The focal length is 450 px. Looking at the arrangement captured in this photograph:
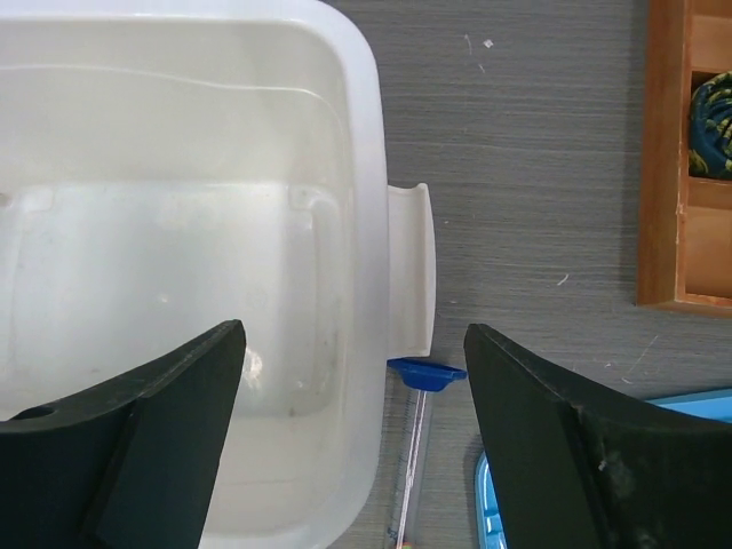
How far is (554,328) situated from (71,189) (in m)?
0.406

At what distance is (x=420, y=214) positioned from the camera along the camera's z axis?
208 mm

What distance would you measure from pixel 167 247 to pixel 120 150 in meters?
0.079

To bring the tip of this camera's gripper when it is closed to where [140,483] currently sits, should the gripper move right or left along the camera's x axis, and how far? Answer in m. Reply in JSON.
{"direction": "left", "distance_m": 0.038}

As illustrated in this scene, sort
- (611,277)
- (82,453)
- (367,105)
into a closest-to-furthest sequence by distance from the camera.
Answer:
(82,453) → (367,105) → (611,277)

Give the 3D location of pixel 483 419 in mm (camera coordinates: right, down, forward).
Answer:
(35, 40, 129)

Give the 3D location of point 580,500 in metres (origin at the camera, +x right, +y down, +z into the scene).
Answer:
(0.036, 0.036, 0.073)

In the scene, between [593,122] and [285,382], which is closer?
[285,382]

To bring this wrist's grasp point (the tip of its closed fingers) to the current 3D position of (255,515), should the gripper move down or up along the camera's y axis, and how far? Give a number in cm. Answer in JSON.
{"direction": "down", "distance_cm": 7.0}

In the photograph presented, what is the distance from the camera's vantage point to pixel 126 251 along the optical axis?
359 mm

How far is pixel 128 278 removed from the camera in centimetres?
35.6

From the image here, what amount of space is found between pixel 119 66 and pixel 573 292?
1.122 feet

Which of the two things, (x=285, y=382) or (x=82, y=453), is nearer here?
(x=82, y=453)

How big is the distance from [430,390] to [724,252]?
0.260 metres

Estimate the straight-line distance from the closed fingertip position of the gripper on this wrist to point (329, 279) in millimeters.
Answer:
207

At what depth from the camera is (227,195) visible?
365 mm

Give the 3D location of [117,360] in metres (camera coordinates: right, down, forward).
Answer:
(-0.189, 0.063, 0.347)

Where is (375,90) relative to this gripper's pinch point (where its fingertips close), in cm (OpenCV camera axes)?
(0.9, -9.6, 3.7)

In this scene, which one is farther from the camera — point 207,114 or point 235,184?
point 235,184

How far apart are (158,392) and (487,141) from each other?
1.131ft

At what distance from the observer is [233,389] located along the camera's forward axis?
140 millimetres

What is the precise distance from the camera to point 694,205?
0.351 metres

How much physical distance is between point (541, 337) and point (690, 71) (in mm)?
223

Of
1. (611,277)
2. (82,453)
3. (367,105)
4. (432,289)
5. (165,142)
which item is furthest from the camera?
(611,277)

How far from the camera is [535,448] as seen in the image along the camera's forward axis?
3.57 inches

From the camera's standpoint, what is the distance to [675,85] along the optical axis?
333mm

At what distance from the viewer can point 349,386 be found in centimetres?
16.8
